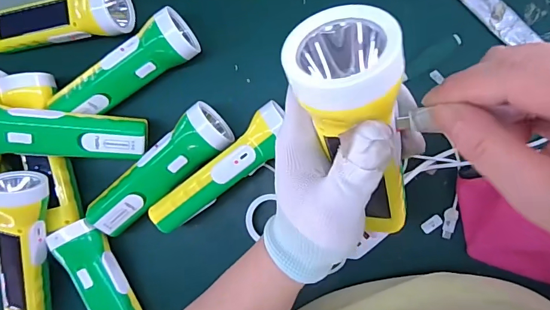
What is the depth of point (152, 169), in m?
0.39
